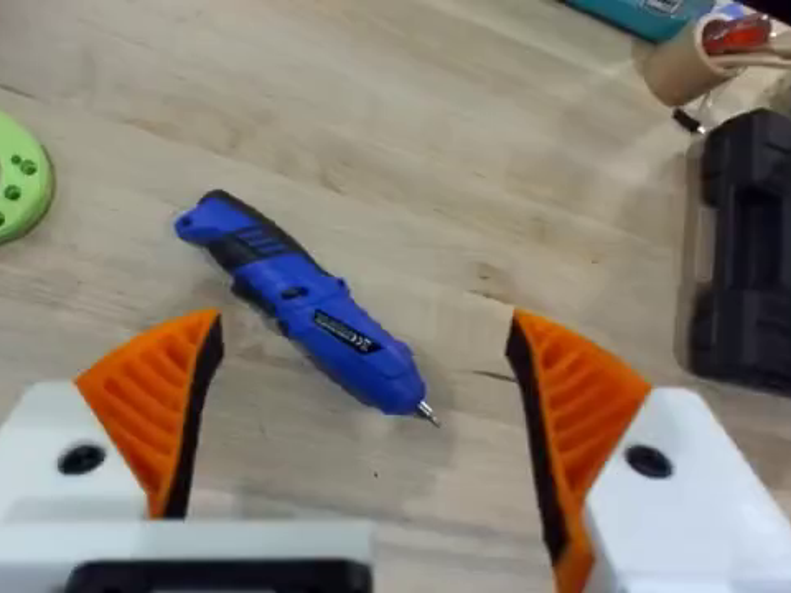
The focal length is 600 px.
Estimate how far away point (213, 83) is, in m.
0.435
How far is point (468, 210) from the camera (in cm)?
47.1
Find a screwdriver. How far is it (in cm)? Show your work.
Location: (300, 305)
Edges: (197, 205), (434, 416)
Size in the image = sqrt((434 - 197)**2 + (416 - 205)**2) = 317 px
Physical size ~ 22.3 cm
Distance = focal length * physical size / size in the image = 600 * 22.3 / 317 = 42.2 cm
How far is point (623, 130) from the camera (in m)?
0.517
